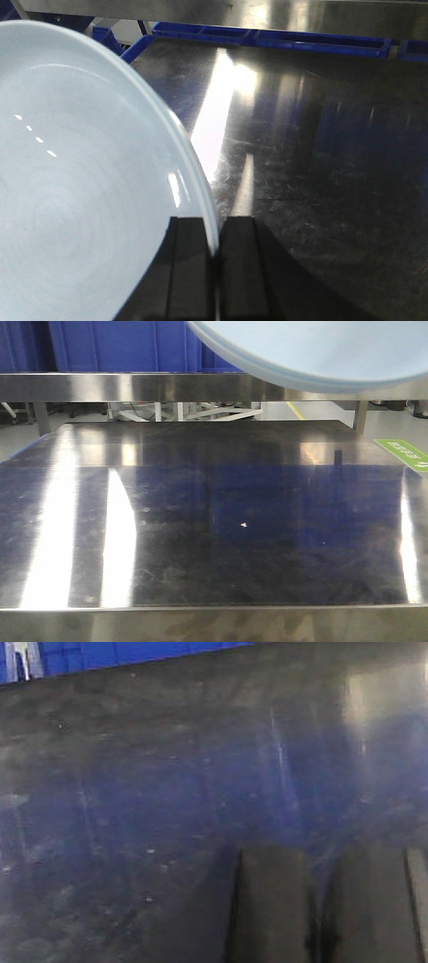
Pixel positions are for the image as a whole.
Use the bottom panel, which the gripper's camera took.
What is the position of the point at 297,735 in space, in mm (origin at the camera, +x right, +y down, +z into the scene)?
(59, -47, 535)

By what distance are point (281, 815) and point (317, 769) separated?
54mm

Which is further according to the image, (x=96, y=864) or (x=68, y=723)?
(x=68, y=723)

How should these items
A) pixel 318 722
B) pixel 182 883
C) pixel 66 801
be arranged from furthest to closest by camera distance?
1. pixel 318 722
2. pixel 66 801
3. pixel 182 883

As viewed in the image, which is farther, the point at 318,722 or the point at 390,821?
the point at 318,722

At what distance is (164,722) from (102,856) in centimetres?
14.5

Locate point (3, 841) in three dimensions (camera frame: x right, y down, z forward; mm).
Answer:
(-121, 22, 462)

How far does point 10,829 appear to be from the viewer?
0.471 metres

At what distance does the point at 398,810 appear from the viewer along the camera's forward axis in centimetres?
45.9

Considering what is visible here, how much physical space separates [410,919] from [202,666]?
1.795 feet

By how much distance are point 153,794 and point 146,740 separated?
0.064 meters

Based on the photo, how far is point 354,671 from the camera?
604 mm

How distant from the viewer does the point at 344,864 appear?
10.7 cm

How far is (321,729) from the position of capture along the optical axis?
53.9cm

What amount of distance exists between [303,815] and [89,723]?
187mm

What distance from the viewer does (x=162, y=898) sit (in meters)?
0.417

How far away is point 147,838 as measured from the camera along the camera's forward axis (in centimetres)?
45.6

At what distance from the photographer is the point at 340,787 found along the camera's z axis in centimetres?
48.3

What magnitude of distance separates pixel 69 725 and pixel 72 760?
47 mm

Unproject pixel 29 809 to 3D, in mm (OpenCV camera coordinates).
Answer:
(-112, 3, 485)

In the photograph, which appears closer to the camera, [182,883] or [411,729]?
[182,883]

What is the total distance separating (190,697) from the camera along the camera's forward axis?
0.585 metres

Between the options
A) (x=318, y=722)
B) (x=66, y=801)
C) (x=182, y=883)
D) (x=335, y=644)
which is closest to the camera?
(x=182, y=883)
